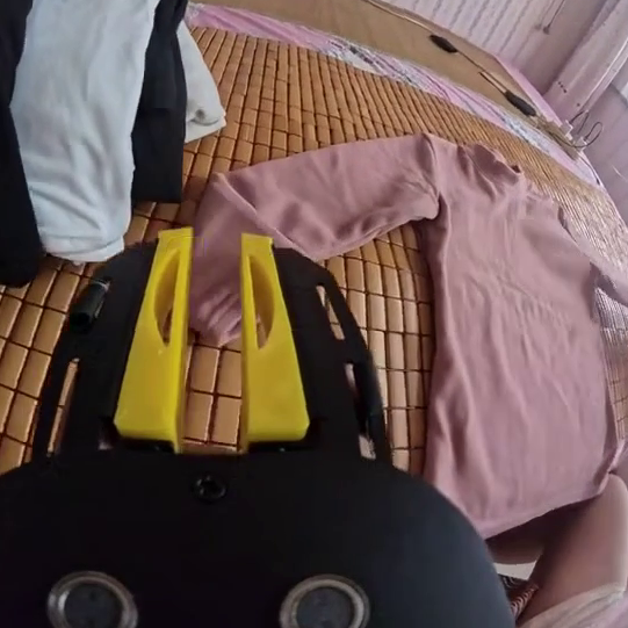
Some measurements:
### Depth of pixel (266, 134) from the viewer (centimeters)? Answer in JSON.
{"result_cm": 39.2}

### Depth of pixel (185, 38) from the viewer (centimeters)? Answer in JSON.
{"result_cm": 27.9}

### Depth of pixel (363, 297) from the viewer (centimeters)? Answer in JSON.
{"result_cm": 35.1}

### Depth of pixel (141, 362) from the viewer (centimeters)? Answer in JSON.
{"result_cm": 7.0}

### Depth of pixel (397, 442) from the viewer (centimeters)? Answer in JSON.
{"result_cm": 30.8}

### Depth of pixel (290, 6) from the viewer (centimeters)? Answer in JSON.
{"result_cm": 67.2}

